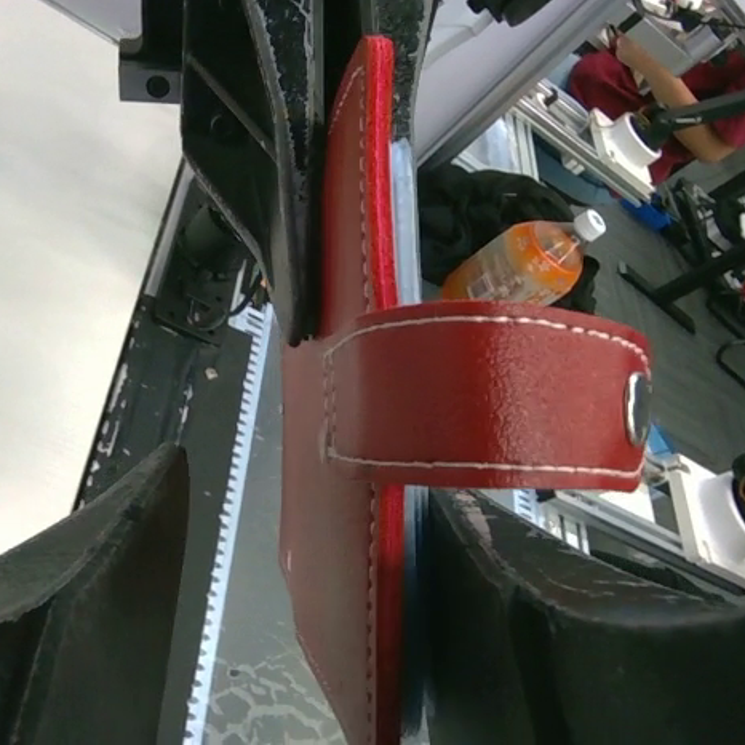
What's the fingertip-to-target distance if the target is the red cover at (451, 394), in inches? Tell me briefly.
2.8 in in a straight line.
